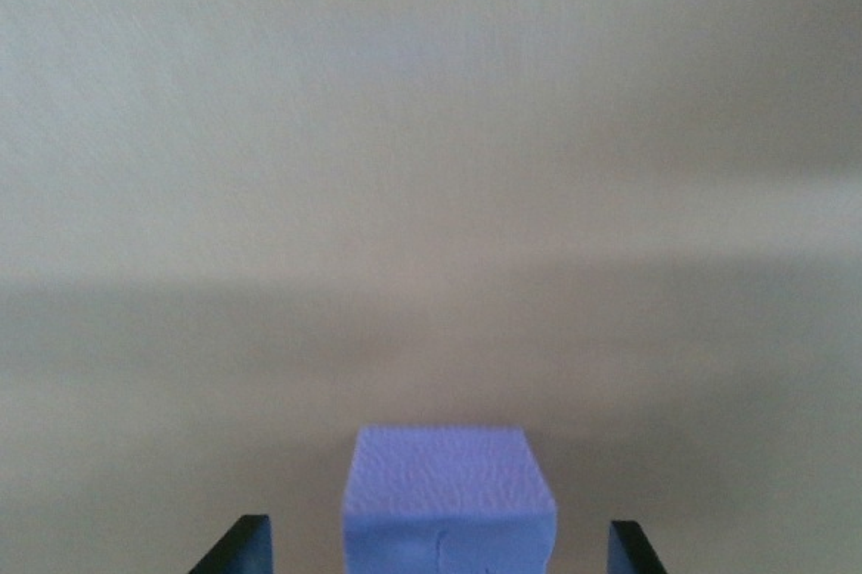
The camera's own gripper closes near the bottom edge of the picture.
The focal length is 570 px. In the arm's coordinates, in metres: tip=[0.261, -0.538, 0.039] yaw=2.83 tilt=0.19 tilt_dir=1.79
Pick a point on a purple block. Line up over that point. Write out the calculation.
Purple block: at (450, 511)
Where the gripper would land: (441, 548)
Gap right in the image: about 0.002 m
Gap up in the image: about 0.022 m
Image right, in the arm's axes = (cos(yaw), sin(yaw)) = (cos(2.83), sin(2.83)) = (-0.952, 0.307)
Image up, in the arm's axes = (-sin(yaw), cos(yaw)) = (-0.307, -0.952)
Move = gap right * image right + gap up * image up = 0.002 * (-0.952, 0.307) + 0.022 * (-0.307, -0.952) = (-0.009, -0.020) m
New position = tip + move = (0.261, -0.538) + (-0.009, -0.020) = (0.252, -0.558) m
Length of the move = sqrt((-0.009)^2 + (-0.020)^2) = 0.022 m
Lined up before the move (within 0.02 m)? 0.022 >= 0.02, so no
